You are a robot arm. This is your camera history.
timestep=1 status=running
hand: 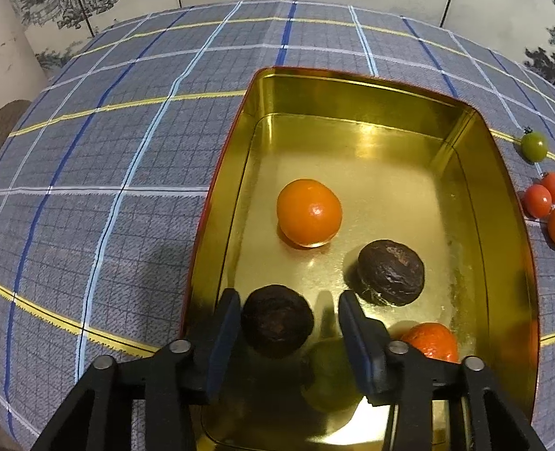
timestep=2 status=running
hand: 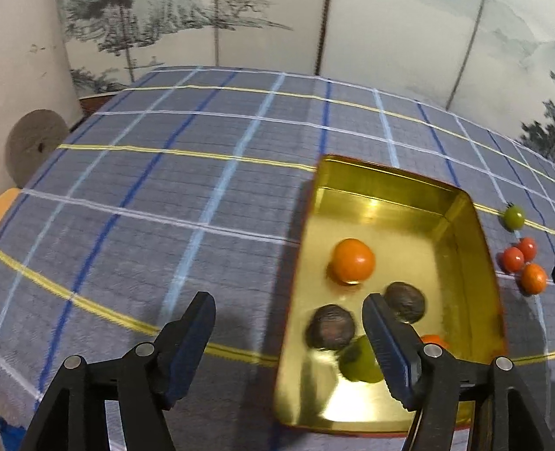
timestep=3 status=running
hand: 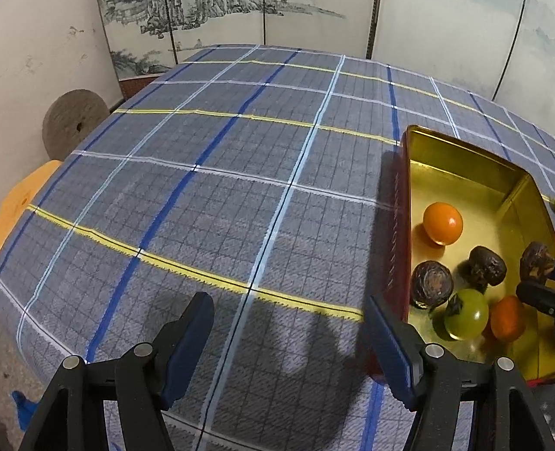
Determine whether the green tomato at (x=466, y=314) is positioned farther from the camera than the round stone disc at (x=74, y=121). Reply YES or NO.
NO
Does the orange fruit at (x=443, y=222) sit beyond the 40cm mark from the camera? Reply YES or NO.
NO
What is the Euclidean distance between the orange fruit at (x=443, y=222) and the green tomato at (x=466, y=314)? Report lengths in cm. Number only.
7.9
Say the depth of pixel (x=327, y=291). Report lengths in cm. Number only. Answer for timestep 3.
18.6
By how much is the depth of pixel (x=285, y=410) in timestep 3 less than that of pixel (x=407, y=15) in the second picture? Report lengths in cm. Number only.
42.4
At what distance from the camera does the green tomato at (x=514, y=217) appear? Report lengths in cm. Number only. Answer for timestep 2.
25.7
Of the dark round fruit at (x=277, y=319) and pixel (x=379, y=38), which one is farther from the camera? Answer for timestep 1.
pixel (x=379, y=38)
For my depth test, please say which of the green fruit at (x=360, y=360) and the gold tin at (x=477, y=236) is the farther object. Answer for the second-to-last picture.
gold tin
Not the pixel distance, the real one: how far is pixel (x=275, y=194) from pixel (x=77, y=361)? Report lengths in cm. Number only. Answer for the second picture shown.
24.4
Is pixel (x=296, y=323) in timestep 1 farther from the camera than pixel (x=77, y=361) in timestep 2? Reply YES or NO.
YES
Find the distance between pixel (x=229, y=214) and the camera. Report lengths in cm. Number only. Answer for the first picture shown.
15.4
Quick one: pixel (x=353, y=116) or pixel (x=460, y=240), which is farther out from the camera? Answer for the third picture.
pixel (x=353, y=116)
